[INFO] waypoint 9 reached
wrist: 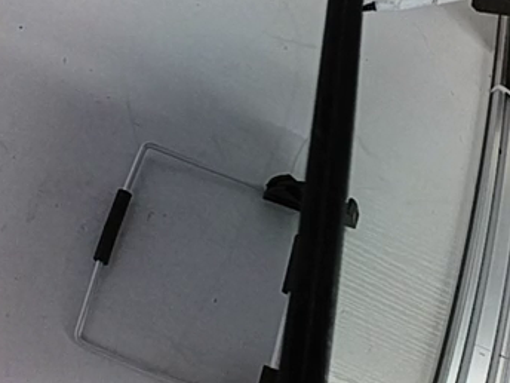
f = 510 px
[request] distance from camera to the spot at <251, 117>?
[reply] 40.8 cm
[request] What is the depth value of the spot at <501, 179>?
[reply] 45.3 cm
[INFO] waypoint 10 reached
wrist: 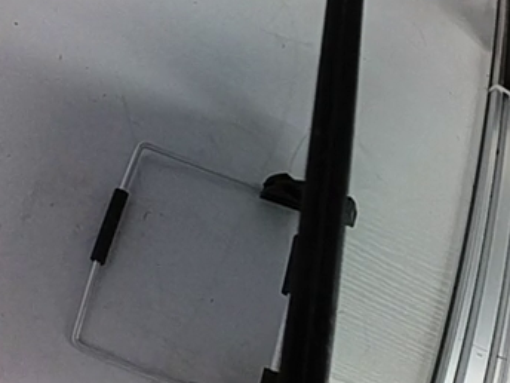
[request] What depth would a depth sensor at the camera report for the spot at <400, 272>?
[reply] 38.9 cm
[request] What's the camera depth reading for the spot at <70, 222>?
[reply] 33.0 cm
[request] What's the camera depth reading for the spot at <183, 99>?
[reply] 39.4 cm
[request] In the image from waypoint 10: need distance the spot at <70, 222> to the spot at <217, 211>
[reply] 10.5 cm
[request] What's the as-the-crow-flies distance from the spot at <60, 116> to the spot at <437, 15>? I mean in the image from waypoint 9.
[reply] 43.1 cm
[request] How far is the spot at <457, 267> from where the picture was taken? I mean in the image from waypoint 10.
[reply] 40.6 cm
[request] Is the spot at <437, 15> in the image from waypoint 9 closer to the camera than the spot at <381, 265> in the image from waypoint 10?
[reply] no
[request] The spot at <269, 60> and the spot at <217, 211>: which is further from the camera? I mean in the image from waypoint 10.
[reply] the spot at <269, 60>
